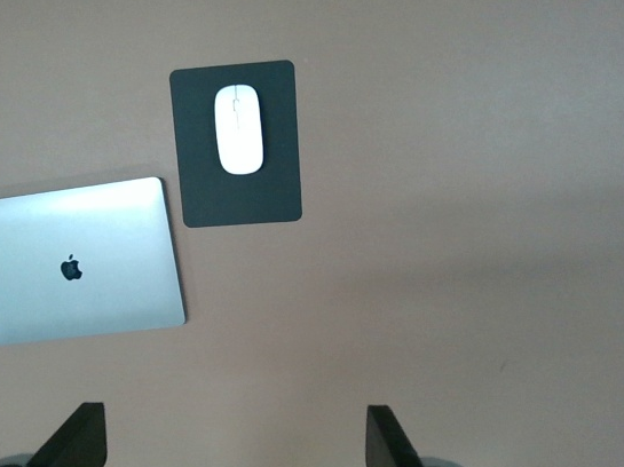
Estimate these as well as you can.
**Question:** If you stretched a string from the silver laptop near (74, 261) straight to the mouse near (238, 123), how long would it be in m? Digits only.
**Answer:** 0.302

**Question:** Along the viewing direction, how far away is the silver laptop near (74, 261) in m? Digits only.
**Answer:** 0.630

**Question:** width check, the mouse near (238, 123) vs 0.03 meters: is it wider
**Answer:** Yep.

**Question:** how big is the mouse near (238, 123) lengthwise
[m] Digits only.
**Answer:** 0.115

